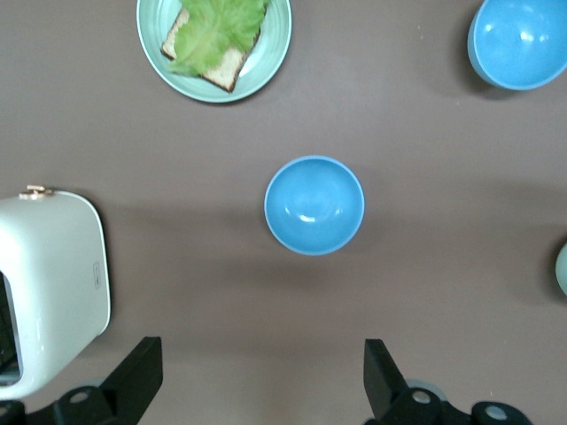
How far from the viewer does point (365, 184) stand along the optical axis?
1.677ft

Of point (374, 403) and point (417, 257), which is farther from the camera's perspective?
point (417, 257)

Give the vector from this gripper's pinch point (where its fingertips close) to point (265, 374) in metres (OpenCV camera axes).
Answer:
(-0.025, 0.205, 0.412)

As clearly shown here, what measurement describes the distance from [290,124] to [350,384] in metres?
0.440

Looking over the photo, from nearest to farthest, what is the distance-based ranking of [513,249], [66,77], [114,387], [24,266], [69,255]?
[114,387] < [24,266] < [69,255] < [66,77] < [513,249]

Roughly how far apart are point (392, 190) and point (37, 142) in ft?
1.724

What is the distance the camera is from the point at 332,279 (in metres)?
0.542

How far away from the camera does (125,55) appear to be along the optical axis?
0.471 m

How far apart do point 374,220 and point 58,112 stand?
1.597 feet

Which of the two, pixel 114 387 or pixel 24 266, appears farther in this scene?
pixel 24 266

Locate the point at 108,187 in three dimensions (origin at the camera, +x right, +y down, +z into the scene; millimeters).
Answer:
(-265, -43, 508)

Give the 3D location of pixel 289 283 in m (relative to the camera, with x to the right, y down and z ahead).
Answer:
(0.005, 0.106, 0.542)

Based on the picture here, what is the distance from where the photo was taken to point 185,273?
53.7 centimetres

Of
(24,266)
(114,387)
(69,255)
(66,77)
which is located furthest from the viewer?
(66,77)

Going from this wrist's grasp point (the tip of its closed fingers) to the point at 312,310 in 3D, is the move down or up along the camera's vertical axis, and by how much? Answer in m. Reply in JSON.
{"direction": "down", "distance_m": 0.089}

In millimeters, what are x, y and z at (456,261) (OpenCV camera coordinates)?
(268, 71, 537)

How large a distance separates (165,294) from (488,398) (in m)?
0.578

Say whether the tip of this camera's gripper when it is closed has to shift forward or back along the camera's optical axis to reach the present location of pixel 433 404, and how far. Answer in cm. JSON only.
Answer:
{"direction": "back", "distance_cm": 6.4}

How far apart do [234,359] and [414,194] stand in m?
0.392

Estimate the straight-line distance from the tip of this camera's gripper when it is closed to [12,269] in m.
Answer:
0.341

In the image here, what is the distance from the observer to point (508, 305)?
553 mm

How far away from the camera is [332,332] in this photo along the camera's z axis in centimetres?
56.1

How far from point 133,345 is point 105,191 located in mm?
257

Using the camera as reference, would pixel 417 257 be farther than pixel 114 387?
Yes

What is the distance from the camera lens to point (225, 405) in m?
0.588

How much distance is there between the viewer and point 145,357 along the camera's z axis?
5.24 inches

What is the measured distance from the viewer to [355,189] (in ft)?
1.539
